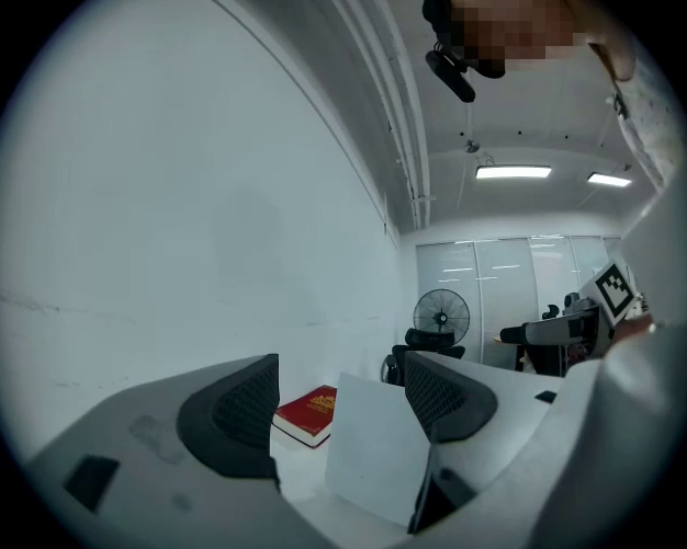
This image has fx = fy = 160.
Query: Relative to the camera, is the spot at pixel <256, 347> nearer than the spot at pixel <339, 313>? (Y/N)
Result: Y
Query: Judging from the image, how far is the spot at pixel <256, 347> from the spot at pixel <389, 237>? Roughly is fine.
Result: Roughly 202cm
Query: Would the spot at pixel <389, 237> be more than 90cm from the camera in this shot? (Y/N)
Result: Y
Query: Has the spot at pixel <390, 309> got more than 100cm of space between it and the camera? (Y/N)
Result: Y
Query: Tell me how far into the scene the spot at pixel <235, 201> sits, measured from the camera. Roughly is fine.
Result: Roughly 36cm
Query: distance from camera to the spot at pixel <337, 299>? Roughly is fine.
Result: Roughly 80cm
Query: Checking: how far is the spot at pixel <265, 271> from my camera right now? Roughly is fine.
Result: Roughly 44cm
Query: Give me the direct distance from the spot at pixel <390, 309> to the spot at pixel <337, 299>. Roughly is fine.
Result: Roughly 123cm
